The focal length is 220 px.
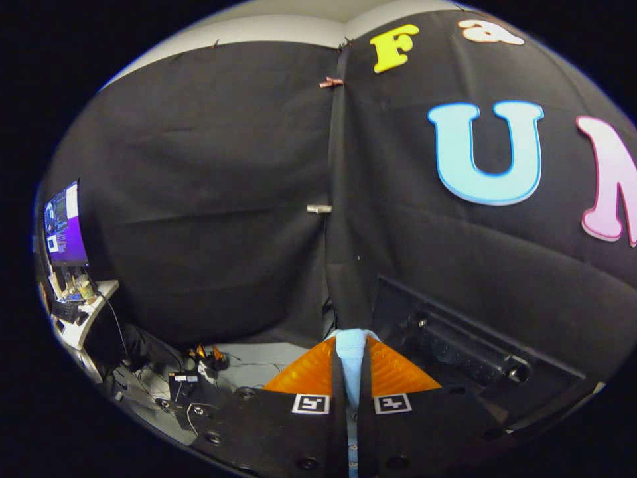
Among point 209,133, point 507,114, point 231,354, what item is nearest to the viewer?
point 507,114

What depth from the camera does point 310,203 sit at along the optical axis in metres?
0.958

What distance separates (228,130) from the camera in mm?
711

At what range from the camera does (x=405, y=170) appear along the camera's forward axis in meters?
0.630

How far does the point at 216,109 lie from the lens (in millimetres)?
651

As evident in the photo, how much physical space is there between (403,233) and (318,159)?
52.1cm

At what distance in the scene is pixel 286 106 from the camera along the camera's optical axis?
763 mm

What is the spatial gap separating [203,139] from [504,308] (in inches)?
46.58

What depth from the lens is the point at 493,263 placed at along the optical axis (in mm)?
411

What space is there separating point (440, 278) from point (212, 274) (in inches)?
36.05

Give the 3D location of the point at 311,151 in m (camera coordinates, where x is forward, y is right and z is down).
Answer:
(0.875, -0.043, -0.433)

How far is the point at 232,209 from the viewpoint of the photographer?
835mm

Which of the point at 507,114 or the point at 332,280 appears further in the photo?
the point at 332,280

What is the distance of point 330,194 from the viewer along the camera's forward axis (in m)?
0.965

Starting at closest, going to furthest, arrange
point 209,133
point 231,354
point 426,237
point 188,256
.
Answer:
point 426,237 < point 209,133 < point 188,256 < point 231,354

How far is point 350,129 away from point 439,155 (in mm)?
476

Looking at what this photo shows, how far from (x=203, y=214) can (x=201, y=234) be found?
0.099 meters

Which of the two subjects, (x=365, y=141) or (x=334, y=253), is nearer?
(x=365, y=141)

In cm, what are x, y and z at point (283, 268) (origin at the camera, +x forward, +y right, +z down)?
(101.2, -17.1, 15.7)

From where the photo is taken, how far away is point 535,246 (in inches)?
11.78

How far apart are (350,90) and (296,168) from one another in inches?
19.80

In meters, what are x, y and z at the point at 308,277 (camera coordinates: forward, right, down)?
(1.118, -0.054, 0.226)

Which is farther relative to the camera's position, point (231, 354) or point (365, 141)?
point (231, 354)
